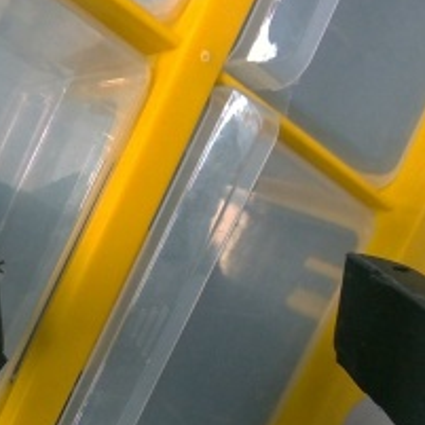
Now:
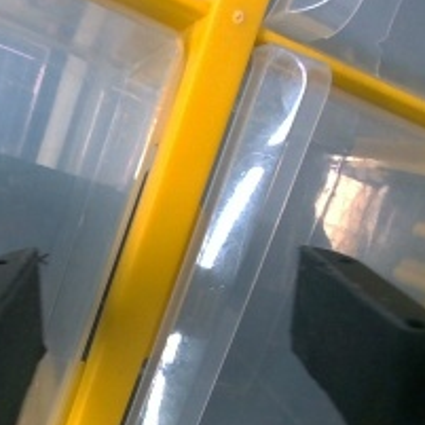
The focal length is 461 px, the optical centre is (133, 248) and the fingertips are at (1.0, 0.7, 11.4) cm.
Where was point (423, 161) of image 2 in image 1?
[317, 205]
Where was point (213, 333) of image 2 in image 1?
[152, 350]
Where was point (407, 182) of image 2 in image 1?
[300, 222]
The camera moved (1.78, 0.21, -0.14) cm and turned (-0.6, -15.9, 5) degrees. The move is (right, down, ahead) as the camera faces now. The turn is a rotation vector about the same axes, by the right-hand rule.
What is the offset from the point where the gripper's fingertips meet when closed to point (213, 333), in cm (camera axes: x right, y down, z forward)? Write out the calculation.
In image 1: (152, 350)
Lens distortion: small
With the camera's turn undone = (152, 350) rotated by (0.6, 15.9, -5) degrees = (294, 342)
Parallax in x = 294 − 213 = 81 px
Pixels from centre = 294 − 133 = 161 px
Depth = (focal length × move right − pixels from centre × move ahead) ÷ parallax = (461 × 1.78 − 161 × (-0.14)) ÷ 81 = (820.58 − (-22.54)) ÷ 81 = 843.12 ÷ 81 = 10.4 cm
Right of the camera = (x − centre x) × depth ÷ focal length = (213 − 133) × 10.4 ÷ 461 = 1.8 cm
Down from the camera = (y − centre y) × depth ÷ focal length = (333 − 248) × 10.4 ÷ 461 = 1.9 cm
From the fingertips = (right, down, depth) − fingertips = (1.8, 1.9, 10.4) − (1.0, 0.7, 11.4) = (0.8, 1.2, -1.0) cm
If I closed now, would that point be between the fingertips? yes
